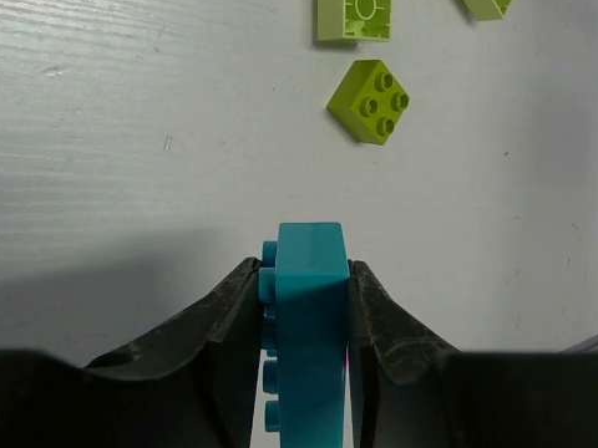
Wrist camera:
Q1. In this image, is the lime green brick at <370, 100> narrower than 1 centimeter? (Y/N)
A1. N

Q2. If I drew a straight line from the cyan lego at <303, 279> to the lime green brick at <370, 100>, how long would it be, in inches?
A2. around 5.7 inches

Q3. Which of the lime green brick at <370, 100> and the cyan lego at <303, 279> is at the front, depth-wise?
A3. the cyan lego

